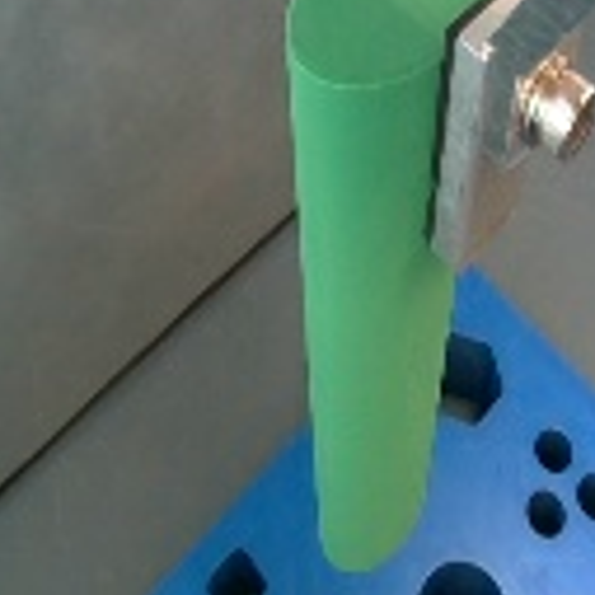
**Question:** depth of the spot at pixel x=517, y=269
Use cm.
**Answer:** 47.0

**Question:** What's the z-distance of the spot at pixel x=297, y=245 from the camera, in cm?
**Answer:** 49.3

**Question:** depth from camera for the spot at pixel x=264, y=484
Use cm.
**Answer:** 36.4

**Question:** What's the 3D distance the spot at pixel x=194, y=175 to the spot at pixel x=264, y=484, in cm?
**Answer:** 16.7

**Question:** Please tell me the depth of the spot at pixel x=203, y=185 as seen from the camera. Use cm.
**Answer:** 46.7

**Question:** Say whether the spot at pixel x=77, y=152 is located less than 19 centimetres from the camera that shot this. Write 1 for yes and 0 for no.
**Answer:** 0

